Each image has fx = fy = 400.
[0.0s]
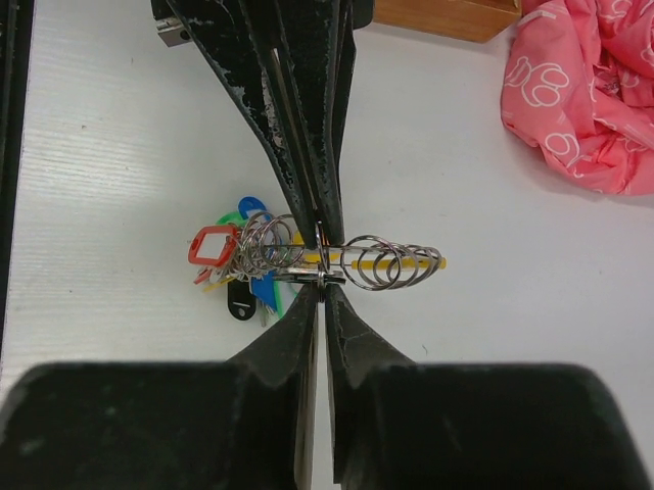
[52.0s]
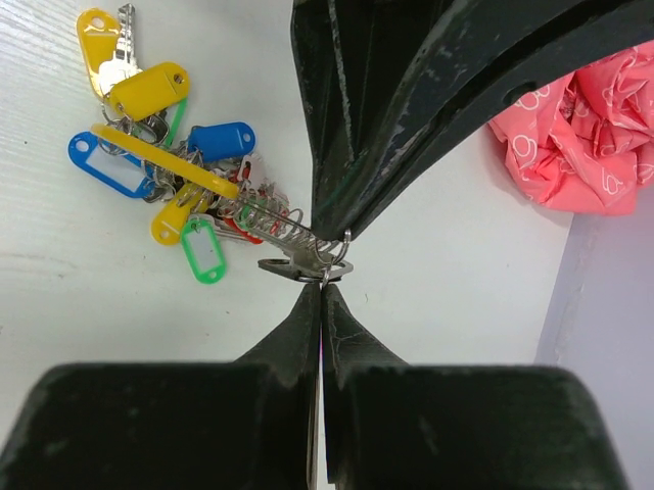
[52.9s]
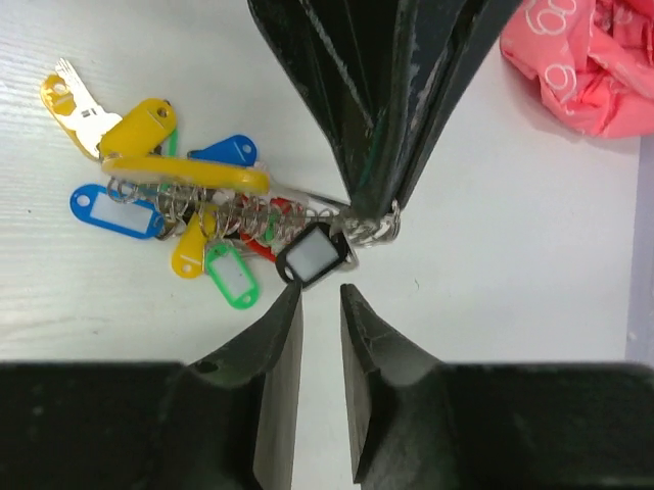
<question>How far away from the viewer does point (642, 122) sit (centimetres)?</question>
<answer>43.4 centimetres.</answer>
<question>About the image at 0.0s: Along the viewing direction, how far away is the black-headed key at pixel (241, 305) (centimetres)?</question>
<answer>28.0 centimetres.</answer>
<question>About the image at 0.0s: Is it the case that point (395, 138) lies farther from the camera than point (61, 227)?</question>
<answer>Yes.</answer>
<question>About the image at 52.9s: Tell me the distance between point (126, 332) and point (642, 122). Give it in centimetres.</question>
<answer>54.0 centimetres.</answer>
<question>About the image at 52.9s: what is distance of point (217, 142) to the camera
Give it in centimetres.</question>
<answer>25.2 centimetres.</answer>
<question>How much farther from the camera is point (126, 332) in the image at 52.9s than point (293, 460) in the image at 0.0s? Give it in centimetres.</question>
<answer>17.1 centimetres.</answer>
